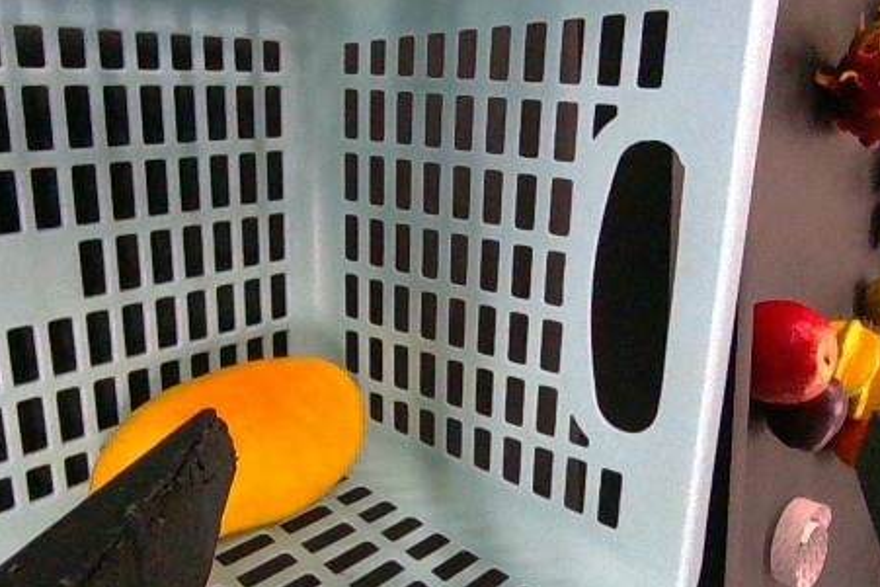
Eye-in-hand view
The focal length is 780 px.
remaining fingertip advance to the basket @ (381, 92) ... 24.6 centimeters
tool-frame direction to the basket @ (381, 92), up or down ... down
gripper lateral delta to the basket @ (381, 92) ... left 4.4 centimeters
